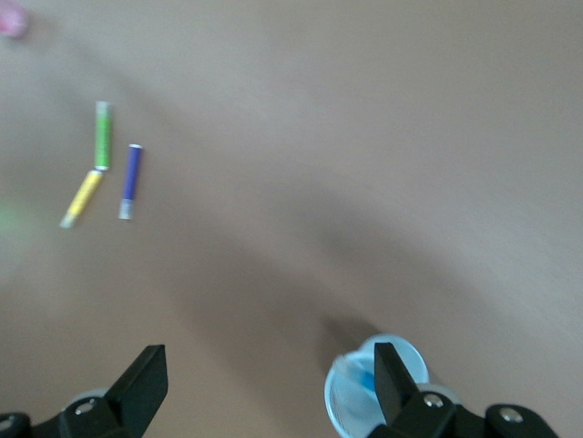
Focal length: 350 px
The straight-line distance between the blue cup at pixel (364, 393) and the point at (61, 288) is 610 mm.
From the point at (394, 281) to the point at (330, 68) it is 296 mm.
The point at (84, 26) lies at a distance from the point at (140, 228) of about 474 mm.
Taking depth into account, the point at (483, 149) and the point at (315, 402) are 366 mm apart.
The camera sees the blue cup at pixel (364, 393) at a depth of 394 mm.
